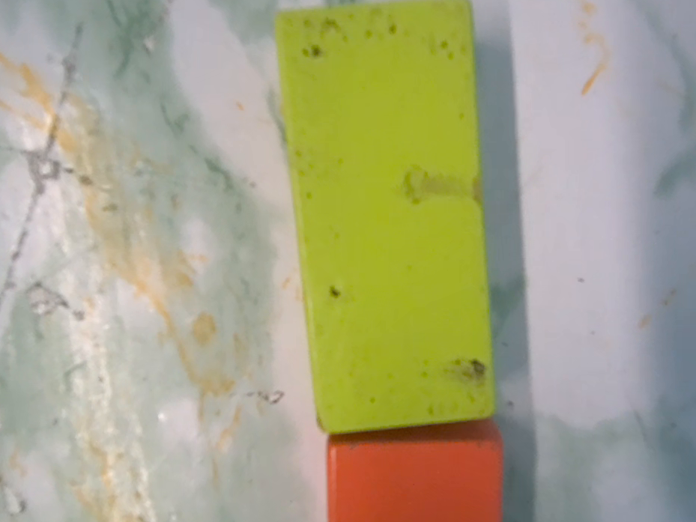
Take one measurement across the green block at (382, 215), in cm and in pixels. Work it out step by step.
Physical size ≈ 2.8 cm
Edge pixels: (296, 223), (481, 207)
Size in the image = sqrt((481 - 296)^2 + (223 - 207)^2) = 186 px
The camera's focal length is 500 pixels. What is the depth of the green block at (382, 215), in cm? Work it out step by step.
Distance = focal length * physical size / size in the image = 500 * 2.8 / 186 = 7.5 cm
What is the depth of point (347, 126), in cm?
7.5
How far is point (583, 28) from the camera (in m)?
0.089
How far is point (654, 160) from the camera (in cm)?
9.3
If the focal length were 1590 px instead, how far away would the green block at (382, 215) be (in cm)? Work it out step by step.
Distance = focal length * physical size / size in the image = 1590 * 2.8 / 186 = 23.9 cm
